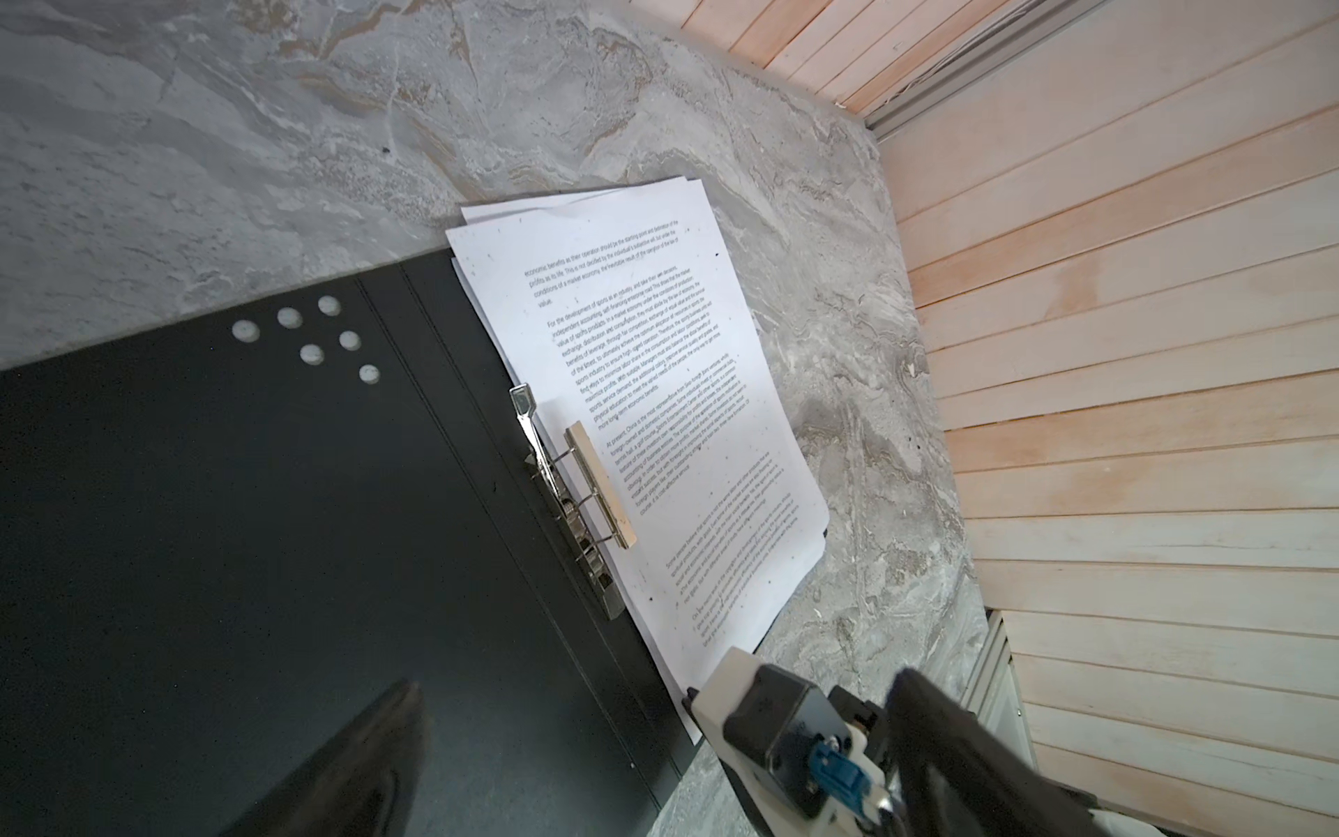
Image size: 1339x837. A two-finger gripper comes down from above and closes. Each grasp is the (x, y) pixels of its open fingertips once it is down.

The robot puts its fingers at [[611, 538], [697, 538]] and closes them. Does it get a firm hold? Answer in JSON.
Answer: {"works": false, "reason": "finger_hits_object"}

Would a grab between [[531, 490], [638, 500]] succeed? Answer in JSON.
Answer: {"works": true}

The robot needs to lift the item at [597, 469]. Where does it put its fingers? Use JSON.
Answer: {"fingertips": [[552, 413], [617, 561]]}

